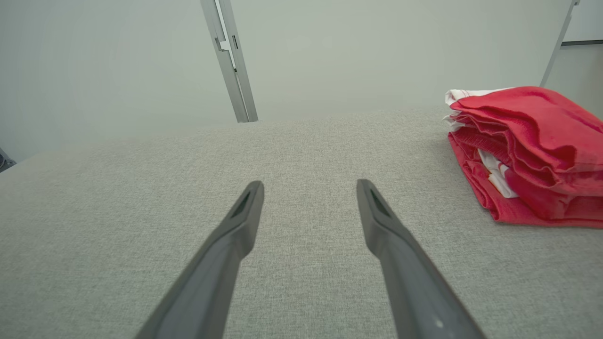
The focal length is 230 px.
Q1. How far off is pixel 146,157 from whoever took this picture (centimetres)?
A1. Depth: 36.8cm.

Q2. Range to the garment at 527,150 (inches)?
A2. 6.9in or so.

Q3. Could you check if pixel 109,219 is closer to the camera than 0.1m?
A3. No

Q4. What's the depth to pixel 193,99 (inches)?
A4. Close to 30.0in.

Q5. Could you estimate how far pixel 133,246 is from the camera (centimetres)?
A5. Roughly 22.4cm from the viewpoint.

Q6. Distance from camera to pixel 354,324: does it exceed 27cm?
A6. No

